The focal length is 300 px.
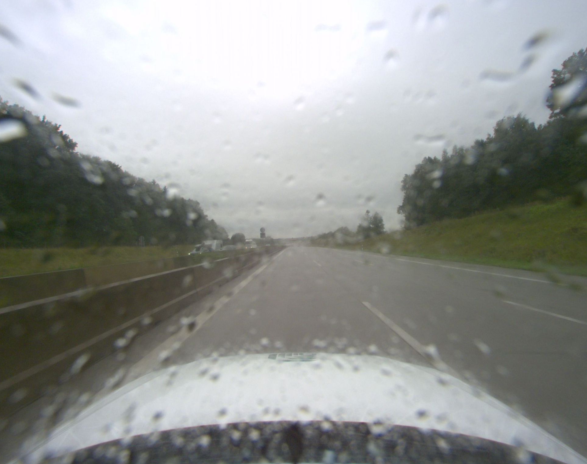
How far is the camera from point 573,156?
113 ft

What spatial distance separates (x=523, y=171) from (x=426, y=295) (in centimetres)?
4906

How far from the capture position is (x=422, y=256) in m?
27.9

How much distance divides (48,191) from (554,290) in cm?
6938

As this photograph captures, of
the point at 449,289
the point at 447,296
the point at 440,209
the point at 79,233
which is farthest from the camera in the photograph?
the point at 440,209

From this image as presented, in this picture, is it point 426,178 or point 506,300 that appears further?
point 426,178

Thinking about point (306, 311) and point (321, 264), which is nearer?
point (306, 311)

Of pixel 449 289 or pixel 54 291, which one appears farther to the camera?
pixel 449 289

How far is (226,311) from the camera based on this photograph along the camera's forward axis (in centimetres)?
667

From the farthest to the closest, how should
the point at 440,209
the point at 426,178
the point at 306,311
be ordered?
the point at 426,178 > the point at 440,209 > the point at 306,311

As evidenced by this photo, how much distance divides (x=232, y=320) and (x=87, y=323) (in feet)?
8.65

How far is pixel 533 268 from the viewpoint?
15048mm

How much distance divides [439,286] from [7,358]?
411 inches

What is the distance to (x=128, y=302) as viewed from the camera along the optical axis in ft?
15.6

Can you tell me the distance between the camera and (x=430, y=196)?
62.3 meters

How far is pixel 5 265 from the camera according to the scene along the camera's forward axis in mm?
26364

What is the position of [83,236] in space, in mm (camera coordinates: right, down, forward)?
(-41068, 938, 57006)

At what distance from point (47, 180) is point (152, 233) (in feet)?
95.9

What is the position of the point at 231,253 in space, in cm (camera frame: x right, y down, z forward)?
(-426, 147, 2002)

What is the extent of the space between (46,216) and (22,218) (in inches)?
163

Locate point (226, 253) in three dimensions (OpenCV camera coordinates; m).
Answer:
(-4.51, 1.46, 19.80)

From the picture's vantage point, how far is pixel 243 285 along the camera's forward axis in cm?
1073

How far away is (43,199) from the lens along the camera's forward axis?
49.1 metres
